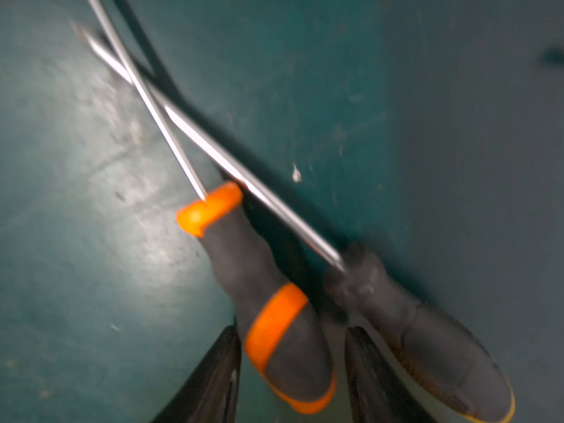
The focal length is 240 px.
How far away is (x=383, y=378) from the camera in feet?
0.219

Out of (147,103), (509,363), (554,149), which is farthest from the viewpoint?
(509,363)

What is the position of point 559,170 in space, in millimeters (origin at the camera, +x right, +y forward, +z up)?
(118, 100, 16)

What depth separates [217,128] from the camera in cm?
8.3

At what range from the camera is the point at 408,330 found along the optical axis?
0.087 metres

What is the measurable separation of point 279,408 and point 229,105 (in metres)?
0.135

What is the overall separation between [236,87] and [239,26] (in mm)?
16

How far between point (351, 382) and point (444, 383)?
0.112ft

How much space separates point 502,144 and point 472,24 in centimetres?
4.4

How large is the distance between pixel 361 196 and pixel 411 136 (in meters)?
0.028

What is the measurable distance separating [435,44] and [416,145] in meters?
0.032

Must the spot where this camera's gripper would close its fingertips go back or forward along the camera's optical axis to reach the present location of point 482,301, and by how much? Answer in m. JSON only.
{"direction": "forward", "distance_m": 0.020}

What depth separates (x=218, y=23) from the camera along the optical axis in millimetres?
74

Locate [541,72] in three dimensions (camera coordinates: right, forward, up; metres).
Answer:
(0.097, 0.088, 0.049)

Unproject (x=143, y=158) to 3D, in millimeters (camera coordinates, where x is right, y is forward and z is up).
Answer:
(-48, 83, 18)

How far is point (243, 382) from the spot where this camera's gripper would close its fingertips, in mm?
42

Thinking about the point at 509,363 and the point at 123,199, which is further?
the point at 509,363

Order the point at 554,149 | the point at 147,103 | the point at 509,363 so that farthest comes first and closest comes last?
the point at 509,363
the point at 554,149
the point at 147,103

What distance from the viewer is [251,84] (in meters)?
0.080

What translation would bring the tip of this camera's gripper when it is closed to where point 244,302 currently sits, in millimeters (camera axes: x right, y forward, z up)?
(-18, -18, 22)

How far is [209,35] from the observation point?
2.94 inches

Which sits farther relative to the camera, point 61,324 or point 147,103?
point 61,324

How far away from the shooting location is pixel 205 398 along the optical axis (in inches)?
2.40

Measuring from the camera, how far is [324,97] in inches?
3.27

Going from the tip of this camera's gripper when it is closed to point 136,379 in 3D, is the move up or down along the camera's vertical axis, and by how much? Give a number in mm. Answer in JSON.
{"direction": "down", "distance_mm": 21}

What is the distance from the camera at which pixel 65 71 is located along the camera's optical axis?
7.4 cm
